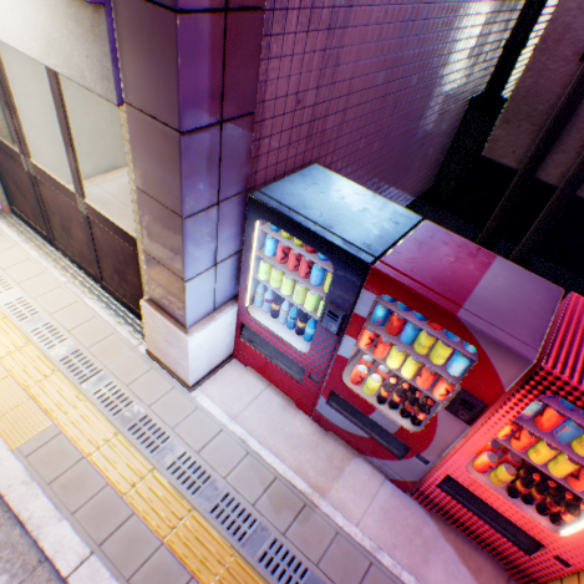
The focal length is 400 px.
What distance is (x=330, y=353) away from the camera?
3.37m

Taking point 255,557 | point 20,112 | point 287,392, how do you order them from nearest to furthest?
point 255,557
point 287,392
point 20,112

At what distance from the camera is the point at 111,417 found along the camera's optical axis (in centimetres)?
375

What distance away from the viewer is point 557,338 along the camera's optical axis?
96.7 inches

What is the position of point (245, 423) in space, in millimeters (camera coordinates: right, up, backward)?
(-462, -1327, -3929)

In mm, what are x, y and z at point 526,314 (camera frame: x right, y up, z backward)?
(1504, -150, -2576)

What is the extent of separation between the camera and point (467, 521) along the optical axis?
10.8ft

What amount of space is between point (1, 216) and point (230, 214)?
4296mm

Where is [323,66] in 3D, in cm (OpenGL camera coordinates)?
(25, 183, -333)

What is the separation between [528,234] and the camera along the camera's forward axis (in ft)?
18.8

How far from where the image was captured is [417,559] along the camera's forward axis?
10.8 ft

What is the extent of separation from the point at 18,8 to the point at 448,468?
15.0ft

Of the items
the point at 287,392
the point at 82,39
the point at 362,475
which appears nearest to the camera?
the point at 82,39

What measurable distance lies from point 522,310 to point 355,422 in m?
1.75

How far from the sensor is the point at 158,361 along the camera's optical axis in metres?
4.22

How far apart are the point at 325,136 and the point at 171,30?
2.12m

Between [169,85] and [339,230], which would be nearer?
[169,85]

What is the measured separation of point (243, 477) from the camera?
11.6 feet

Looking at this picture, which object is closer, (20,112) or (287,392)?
(287,392)

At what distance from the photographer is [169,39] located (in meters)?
2.09

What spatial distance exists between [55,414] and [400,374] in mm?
3161

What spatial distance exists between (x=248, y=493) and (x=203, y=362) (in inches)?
50.9
